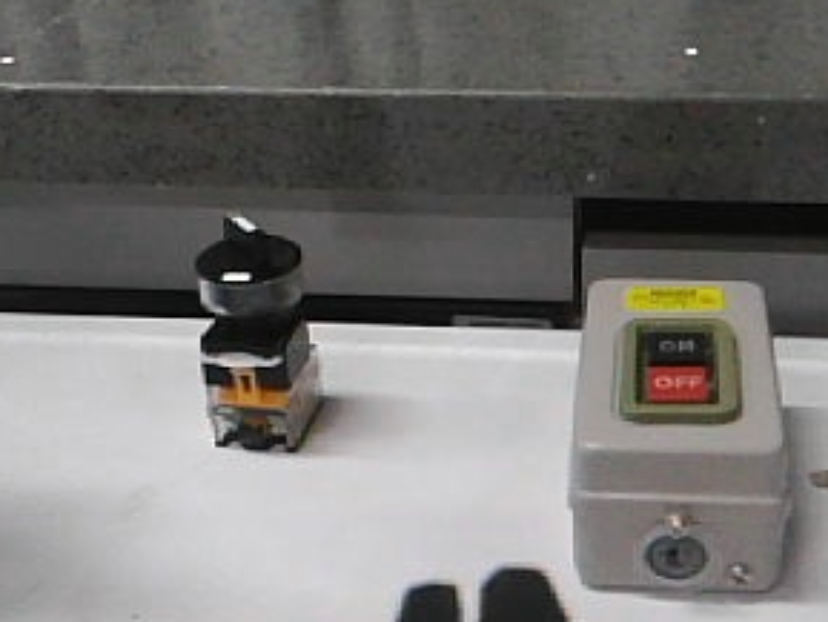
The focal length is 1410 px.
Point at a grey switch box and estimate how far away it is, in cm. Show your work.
Location: (680, 462)
Endpoints: (574, 435), (783, 435)
Size in pixels = 783 - 574 = 209 px
True size ≈ 5.6 cm
Distance from the camera = focal length × true size / size in pixels = 1410 × 5.6 / 209 = 37.8 cm
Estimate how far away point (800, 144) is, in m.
0.481
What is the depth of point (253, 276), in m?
0.445
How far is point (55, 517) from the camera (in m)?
0.443
